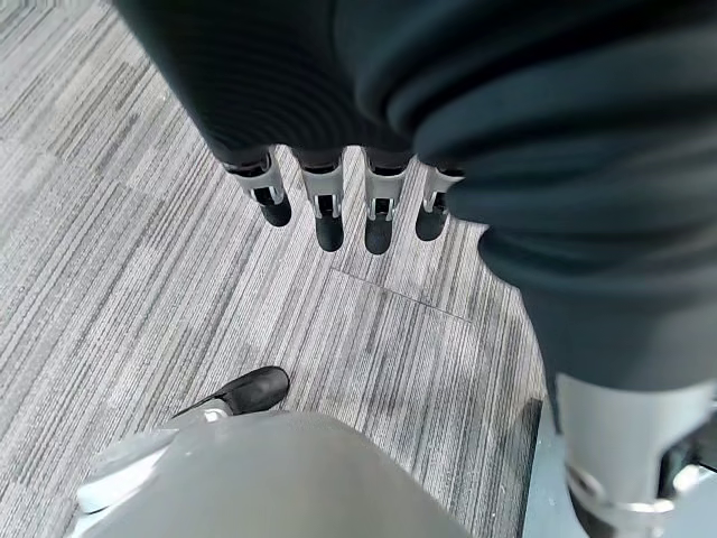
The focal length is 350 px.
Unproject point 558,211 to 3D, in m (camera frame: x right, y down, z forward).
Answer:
(0.035, -0.014, 0.064)

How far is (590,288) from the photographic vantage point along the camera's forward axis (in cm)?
7.5

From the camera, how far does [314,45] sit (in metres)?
0.063

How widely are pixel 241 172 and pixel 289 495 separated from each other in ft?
0.471

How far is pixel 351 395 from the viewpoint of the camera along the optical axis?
0.568 metres

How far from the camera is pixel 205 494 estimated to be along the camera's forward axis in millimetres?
173

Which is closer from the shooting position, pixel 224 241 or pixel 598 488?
pixel 598 488

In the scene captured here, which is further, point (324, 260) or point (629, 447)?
point (324, 260)

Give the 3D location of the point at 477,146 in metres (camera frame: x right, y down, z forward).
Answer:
(0.020, -0.026, 0.063)

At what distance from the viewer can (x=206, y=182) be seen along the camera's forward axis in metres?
0.606

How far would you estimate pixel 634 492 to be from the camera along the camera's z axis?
124 millimetres

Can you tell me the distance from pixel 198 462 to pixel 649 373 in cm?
22.7

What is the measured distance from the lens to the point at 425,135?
68mm

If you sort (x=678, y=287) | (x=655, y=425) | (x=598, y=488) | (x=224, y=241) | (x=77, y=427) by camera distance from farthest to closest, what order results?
1. (x=224, y=241)
2. (x=77, y=427)
3. (x=598, y=488)
4. (x=655, y=425)
5. (x=678, y=287)

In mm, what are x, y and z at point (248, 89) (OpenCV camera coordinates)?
(-25, -42, 74)

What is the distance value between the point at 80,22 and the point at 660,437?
957 millimetres

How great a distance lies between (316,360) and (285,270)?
0.531 ft

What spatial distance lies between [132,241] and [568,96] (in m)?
0.640

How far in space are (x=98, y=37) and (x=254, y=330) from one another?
0.606 meters

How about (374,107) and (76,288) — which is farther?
(76,288)

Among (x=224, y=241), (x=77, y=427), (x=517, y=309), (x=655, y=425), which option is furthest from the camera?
(x=517, y=309)

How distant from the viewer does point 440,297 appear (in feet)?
2.173

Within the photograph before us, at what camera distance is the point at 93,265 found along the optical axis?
1.728 ft
